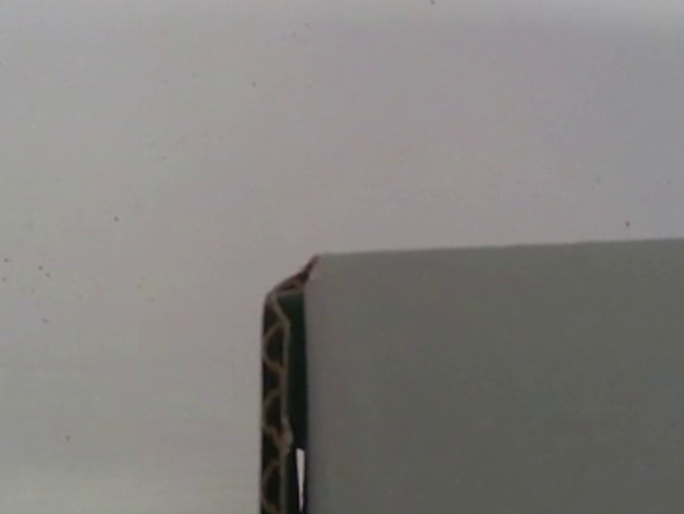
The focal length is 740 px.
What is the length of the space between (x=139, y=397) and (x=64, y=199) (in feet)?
0.217

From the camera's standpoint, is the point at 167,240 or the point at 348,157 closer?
the point at 167,240

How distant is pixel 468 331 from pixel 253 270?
0.533 feet

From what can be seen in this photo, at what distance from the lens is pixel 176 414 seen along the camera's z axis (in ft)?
0.671

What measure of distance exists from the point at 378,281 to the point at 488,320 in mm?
11

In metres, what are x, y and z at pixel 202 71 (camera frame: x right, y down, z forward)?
(-0.048, -0.063, 0.253)

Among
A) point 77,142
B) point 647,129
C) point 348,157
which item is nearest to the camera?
point 77,142

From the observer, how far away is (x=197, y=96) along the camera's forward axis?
0.816 ft

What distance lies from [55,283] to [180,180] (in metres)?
0.052

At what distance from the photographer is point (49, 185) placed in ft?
0.724

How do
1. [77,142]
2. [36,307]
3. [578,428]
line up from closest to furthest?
[578,428]
[36,307]
[77,142]

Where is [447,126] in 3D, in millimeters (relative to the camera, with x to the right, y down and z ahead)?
(38, -47, 274)

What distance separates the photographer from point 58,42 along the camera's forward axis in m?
0.242

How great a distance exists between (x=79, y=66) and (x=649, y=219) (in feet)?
0.695

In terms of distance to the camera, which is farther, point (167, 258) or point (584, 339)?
point (167, 258)

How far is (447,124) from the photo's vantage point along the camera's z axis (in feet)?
0.900

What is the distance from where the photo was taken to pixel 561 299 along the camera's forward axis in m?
0.075

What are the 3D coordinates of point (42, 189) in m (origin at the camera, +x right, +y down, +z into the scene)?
(-0.092, -0.021, 0.219)

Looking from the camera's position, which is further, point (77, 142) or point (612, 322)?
point (77, 142)

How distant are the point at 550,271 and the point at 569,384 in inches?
0.52

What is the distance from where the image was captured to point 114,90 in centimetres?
24.0

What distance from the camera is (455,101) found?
0.279 metres

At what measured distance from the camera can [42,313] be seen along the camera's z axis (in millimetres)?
205
